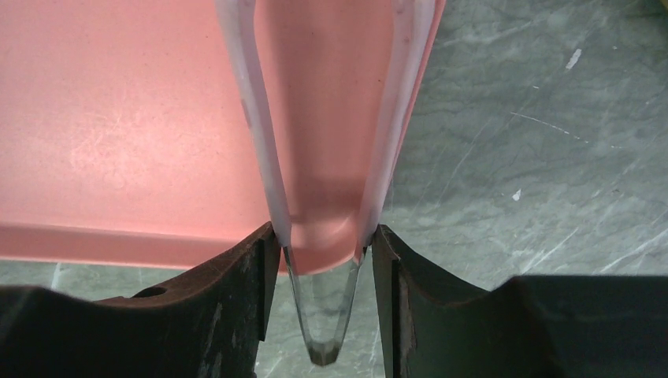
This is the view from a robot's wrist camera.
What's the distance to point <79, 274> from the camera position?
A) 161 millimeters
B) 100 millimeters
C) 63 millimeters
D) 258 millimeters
A
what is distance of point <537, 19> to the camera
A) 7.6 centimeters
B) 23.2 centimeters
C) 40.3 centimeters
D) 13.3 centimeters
D
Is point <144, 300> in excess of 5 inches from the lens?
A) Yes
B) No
B
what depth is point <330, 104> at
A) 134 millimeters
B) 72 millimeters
A
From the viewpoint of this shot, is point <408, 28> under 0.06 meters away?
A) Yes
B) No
B
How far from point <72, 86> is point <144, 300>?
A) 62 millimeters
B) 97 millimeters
B
